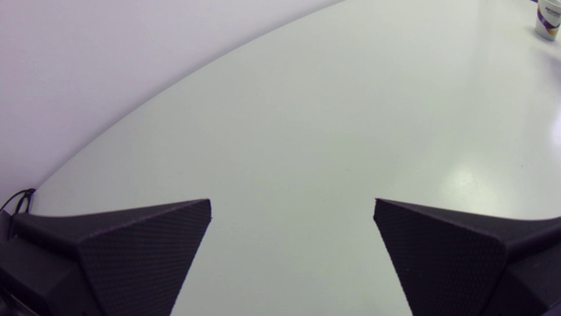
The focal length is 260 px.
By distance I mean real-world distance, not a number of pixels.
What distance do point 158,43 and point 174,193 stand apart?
0.34m

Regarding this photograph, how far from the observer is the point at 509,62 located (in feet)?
1.06

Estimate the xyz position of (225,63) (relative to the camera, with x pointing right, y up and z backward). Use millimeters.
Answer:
(-119, 200, -532)

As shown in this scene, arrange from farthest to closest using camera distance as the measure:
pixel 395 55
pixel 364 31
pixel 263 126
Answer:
pixel 364 31, pixel 395 55, pixel 263 126

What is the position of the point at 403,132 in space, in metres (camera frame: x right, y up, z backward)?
(0.155, 0.030, -0.308)

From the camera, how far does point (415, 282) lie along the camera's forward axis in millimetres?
75

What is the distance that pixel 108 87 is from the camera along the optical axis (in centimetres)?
47.8

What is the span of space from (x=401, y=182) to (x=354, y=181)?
2.08 inches

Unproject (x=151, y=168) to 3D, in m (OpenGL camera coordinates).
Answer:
(-0.209, -0.020, -0.392)

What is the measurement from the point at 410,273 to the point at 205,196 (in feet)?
0.95

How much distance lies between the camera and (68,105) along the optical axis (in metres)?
0.44

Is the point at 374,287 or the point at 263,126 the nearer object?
the point at 374,287

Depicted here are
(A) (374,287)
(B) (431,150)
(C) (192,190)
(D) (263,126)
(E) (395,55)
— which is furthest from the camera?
(E) (395,55)

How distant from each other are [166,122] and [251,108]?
173 mm

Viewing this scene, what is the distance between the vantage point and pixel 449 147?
27.4 centimetres

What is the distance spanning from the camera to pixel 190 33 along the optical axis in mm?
506

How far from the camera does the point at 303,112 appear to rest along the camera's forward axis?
1.234ft

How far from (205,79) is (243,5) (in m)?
0.20

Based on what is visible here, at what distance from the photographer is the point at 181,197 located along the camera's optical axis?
0.34 metres

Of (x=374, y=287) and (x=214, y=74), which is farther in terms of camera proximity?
(x=214, y=74)

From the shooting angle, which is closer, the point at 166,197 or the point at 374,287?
the point at 374,287

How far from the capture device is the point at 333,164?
0.31 m

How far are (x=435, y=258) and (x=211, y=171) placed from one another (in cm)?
32.2
